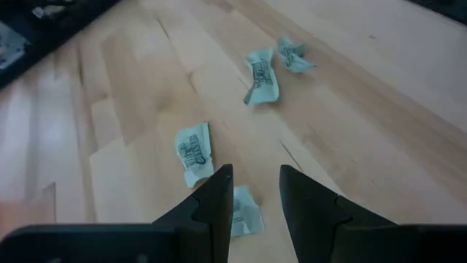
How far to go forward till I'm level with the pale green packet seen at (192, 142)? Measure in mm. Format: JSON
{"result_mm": 84}

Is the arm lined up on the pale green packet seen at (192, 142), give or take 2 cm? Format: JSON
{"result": false}

